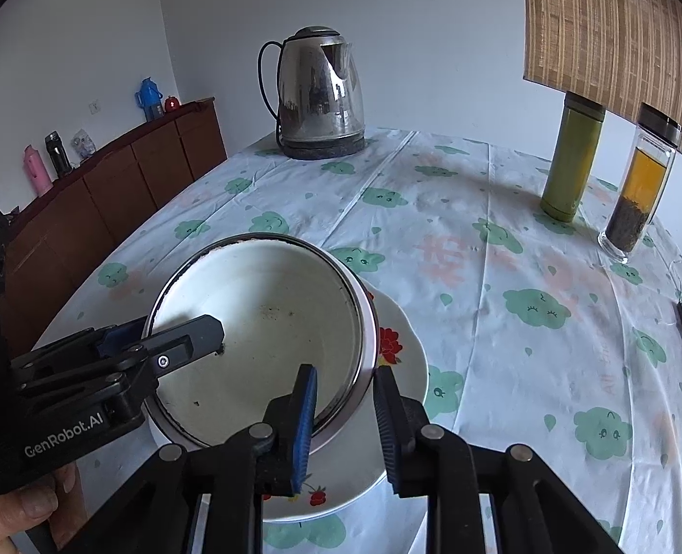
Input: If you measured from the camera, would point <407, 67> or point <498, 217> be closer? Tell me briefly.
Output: I'd say point <498, 217>.
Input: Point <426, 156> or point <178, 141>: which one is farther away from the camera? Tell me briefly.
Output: point <178, 141>
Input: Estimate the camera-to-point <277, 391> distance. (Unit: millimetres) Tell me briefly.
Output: Depth: 152 mm.
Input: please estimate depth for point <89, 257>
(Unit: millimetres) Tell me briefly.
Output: It's 1350 mm away.
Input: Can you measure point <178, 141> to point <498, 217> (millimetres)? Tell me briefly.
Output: About 2183 mm apart.
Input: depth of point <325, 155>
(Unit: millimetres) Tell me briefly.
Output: Estimated at 497 mm.
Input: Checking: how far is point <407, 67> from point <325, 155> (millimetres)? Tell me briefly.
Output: They're about 1325 mm apart.
